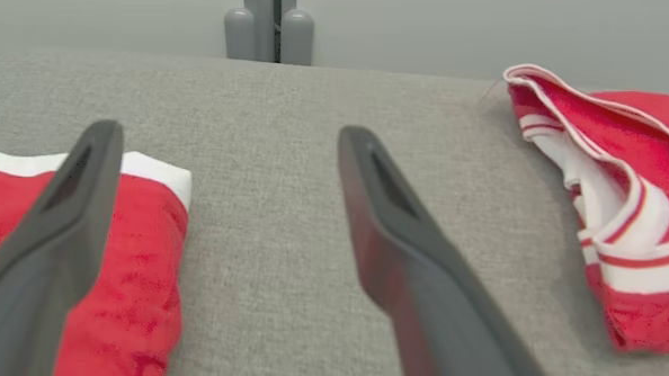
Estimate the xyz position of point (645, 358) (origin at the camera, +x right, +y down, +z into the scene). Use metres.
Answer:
(0.122, 0.067, 0.253)

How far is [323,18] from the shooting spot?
0.643 metres

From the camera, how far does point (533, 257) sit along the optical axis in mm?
280

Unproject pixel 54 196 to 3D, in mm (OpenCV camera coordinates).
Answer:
(-43, 2, 80)

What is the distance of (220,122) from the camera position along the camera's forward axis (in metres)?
0.331

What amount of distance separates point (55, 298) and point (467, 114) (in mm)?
318

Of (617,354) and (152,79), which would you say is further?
(152,79)

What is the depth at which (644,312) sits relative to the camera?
9.22 inches

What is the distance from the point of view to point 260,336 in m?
0.238

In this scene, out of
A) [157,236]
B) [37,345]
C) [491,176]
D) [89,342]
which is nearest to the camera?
[37,345]

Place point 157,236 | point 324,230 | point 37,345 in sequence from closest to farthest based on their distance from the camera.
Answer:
point 37,345 < point 157,236 < point 324,230

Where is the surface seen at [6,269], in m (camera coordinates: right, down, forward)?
(-0.043, 0.011, 0.068)

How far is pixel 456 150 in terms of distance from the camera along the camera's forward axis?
331 mm

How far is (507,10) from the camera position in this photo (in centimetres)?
61.7

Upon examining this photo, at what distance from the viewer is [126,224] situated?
21.8 cm

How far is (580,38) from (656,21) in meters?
0.071

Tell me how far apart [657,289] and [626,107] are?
0.117m

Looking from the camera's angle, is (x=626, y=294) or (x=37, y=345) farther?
(x=626, y=294)

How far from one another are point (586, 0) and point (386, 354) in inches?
20.06

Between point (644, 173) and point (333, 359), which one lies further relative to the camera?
point (644, 173)

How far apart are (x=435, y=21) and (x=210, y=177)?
0.427 meters

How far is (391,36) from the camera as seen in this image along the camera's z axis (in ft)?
2.152
